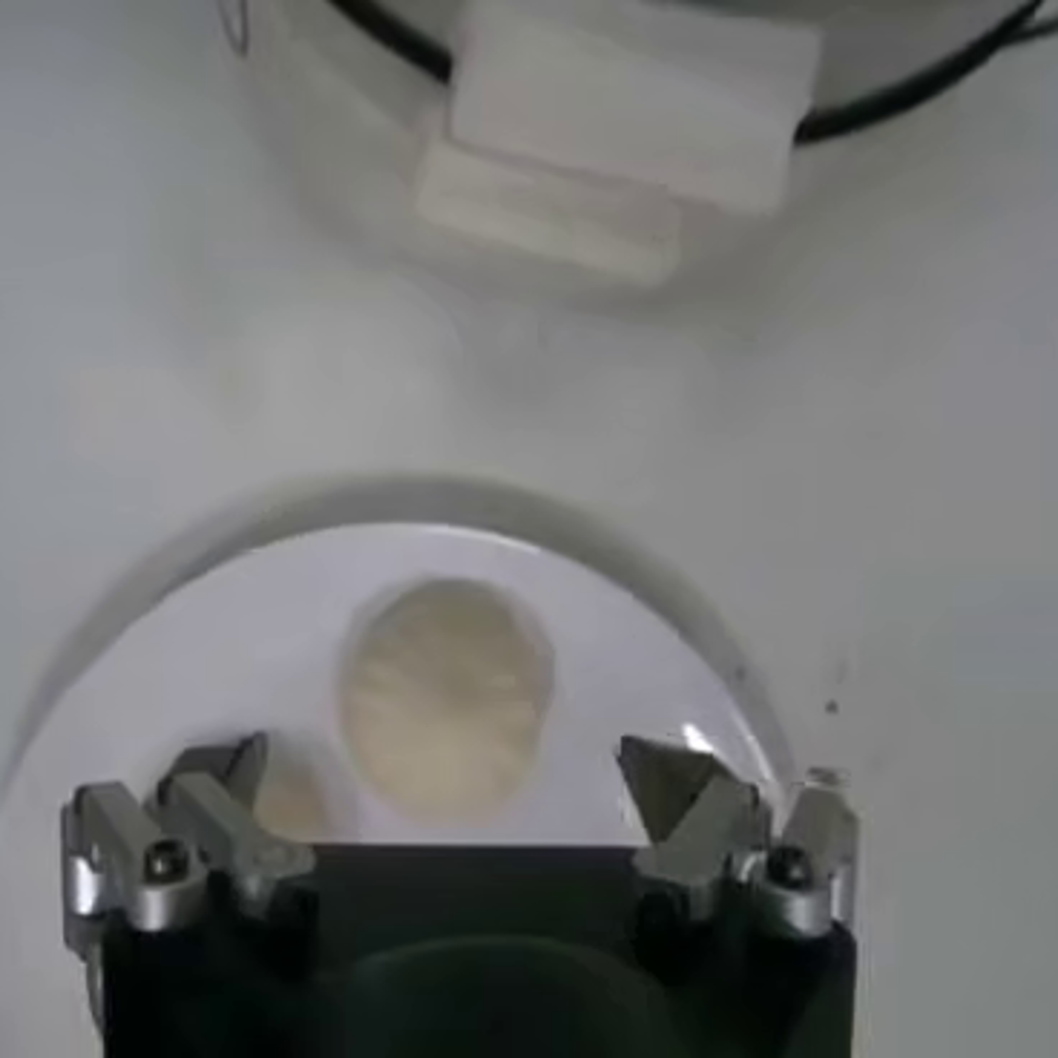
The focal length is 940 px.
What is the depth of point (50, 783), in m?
0.35
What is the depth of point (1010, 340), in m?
0.42
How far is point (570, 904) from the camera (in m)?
0.15
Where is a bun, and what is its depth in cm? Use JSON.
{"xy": [449, 694], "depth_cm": 37.4}
